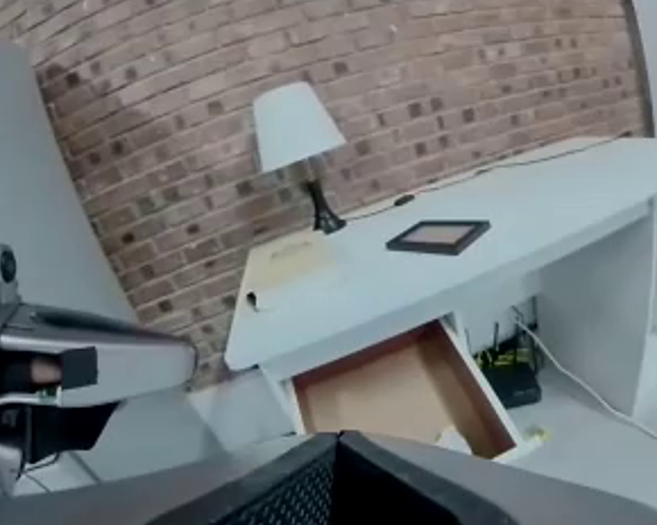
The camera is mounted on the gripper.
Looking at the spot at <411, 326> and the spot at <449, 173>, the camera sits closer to the spot at <411, 326>.
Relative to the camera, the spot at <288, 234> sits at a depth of 99.1 centimeters.
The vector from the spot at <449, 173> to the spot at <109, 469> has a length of 114.3 centimeters.
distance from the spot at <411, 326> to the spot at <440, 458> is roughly 43.1 centimeters
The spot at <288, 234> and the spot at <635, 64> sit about 161.8 centimeters from each other.
